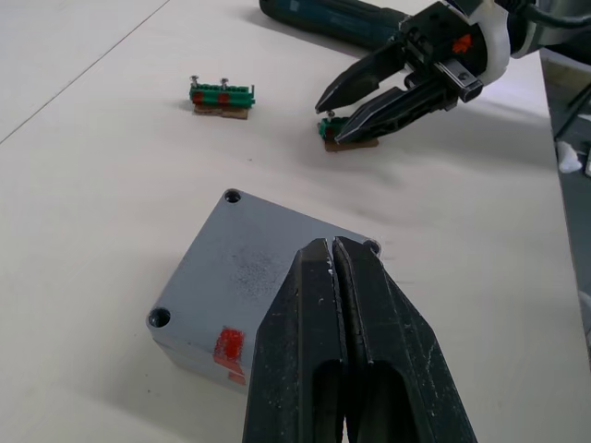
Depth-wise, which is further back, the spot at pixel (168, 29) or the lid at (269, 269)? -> the spot at pixel (168, 29)
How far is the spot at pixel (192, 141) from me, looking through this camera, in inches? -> 10.4 in
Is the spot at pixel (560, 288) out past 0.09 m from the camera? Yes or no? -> yes
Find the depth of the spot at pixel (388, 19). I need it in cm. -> 33.9 cm
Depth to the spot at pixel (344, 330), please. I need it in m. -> 0.066 m
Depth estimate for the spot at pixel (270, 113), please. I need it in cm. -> 29.2 cm
